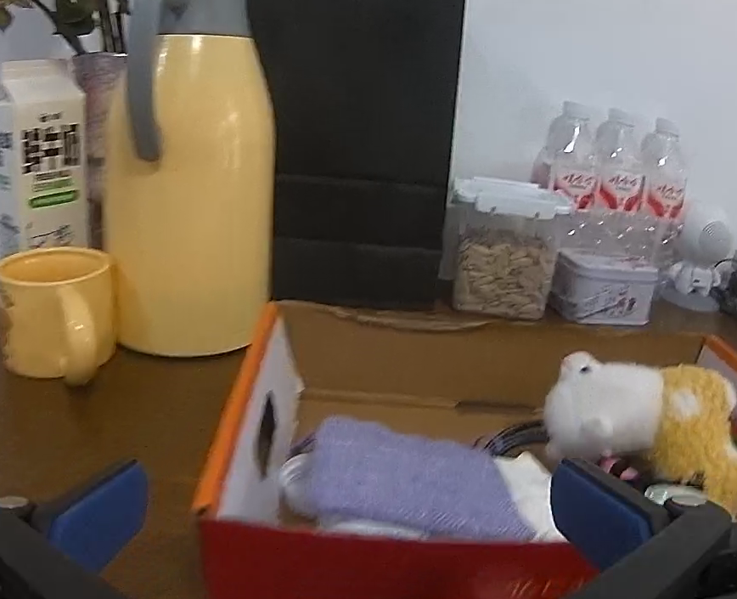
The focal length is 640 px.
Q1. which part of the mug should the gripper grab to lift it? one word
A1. handle

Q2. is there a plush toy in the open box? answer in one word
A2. yes

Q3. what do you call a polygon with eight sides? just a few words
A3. an octagon

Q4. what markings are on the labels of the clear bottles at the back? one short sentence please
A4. the labels are white with red writing and red patches.

Q5. Which is nearer to the camera, would you say: the spot located at <364, 139> or the yellow thermos jug located at <186, 182>? Return JSON.
A5. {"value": "yellow thermos jug"}

